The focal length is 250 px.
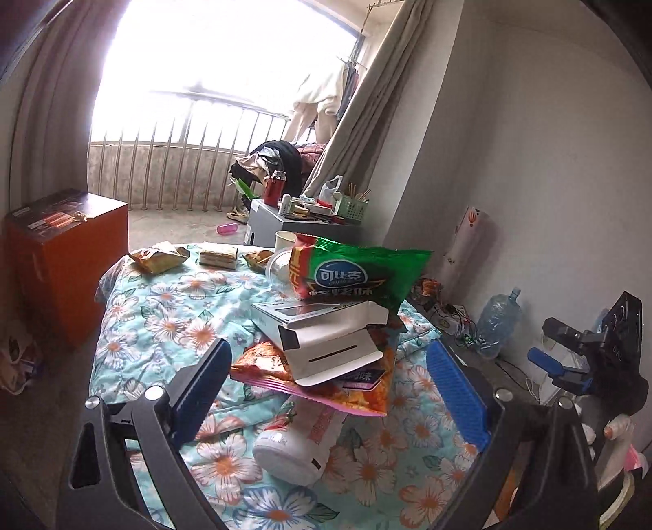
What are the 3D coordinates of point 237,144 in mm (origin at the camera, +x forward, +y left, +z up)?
(1946, 800, 1176)

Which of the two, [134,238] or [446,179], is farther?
[446,179]

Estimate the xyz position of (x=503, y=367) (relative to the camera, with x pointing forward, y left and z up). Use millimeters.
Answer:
(1314, -1208, -635)

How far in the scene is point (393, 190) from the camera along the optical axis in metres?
1.445

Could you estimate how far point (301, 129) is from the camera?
203.0 cm

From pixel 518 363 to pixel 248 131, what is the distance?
2.935 meters

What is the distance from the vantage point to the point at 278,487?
0.167 m

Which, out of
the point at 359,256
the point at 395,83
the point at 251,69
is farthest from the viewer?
the point at 251,69

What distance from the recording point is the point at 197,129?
5.422 feet

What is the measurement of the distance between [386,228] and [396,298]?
4.104ft

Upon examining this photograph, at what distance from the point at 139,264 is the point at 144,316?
143mm

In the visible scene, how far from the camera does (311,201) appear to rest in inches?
53.81

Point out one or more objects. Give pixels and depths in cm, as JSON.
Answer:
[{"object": "cup", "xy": [285, 240], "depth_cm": 44.8}, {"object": "bed", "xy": [170, 326], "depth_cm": 28.6}]

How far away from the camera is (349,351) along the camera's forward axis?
21.3 cm

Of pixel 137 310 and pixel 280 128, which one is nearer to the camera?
pixel 137 310

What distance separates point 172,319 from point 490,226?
6.250 ft

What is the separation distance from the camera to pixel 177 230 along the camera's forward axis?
5.238 ft

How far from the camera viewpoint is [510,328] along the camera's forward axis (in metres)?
1.298
